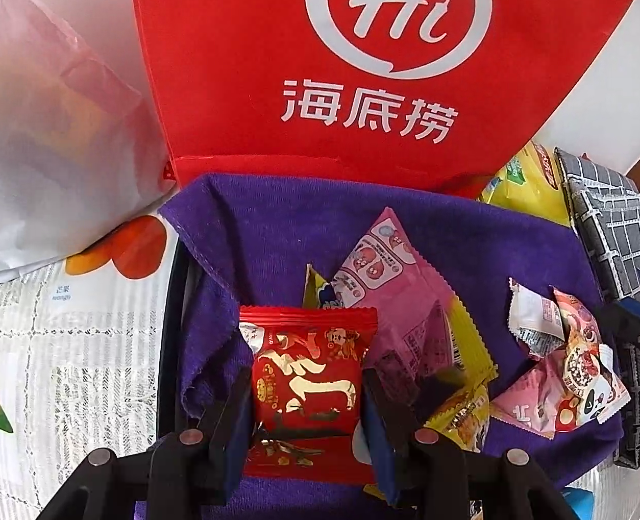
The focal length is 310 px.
Is pixel [508, 438] nearer to the point the photo was taken from than pixel [121, 234]?
[A] No [B] Yes
[B] Yes
How far is pixel [251, 92] from where the picture was taken?
[A] 24.9 cm [B] 13.9 cm
[B] 13.9 cm
camera to pixel [551, 322] longer than camera to pixel [558, 207]?
[A] No [B] Yes
[A] No
For this image, determine the depth of pixel [350, 47].
[A] 18.8 cm [B] 12.0 cm
[B] 12.0 cm
From this vantage point, how far off is pixel [418, 298]?
[A] 7.0 cm [B] 3.8 cm [C] 13.0 cm
[C] 13.0 cm
Calculate the distance from pixel [551, 322] to pixel [121, 234].
[A] 57.6 cm [B] 18.1 cm [C] 10.2 cm [D] 32.3 cm
[D] 32.3 cm
Distance of pixel [558, 207] relative to pixel [350, 47]?
[A] 25.9 cm [B] 118.2 cm [C] 43.0 cm [D] 71.3 cm
[A] 25.9 cm
Measure pixel [508, 438] to pixel [418, 298], straight line.
[A] 6.5 cm [B] 13.8 cm
[B] 13.8 cm
